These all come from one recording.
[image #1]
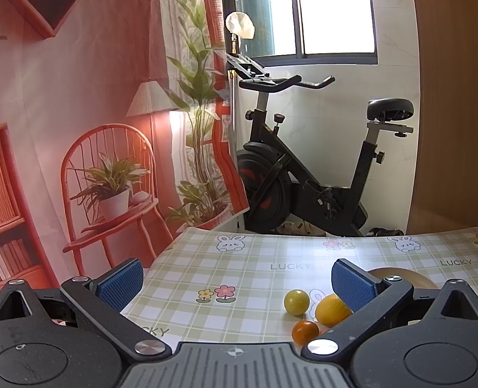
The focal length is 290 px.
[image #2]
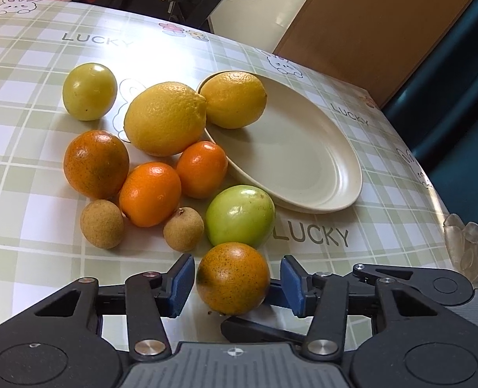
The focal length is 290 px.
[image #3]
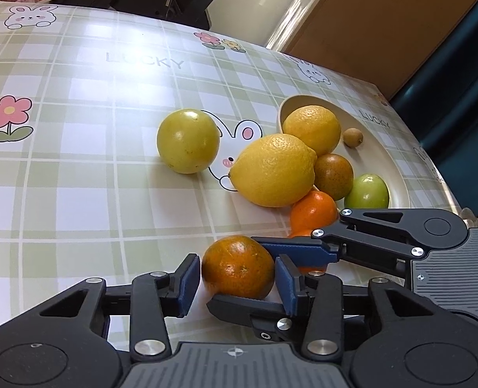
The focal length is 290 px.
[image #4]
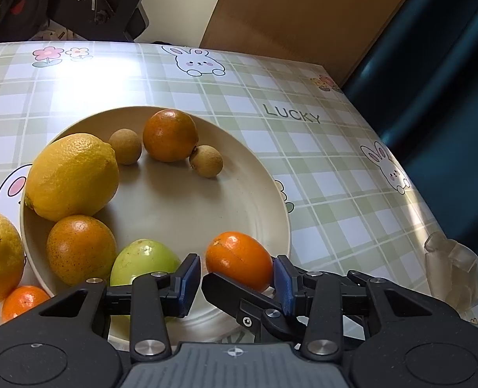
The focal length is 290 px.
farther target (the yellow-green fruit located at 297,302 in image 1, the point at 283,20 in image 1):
the point at 283,20 in image 1
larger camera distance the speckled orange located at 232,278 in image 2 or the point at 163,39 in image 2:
the point at 163,39 in image 2
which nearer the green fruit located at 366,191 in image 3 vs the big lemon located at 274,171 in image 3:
the big lemon
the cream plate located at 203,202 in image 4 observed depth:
9.2 in
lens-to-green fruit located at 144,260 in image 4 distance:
5.6 in
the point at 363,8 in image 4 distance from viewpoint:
17.3 in
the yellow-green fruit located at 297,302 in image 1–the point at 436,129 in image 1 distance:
24.8 in
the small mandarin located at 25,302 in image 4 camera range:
4.4 in
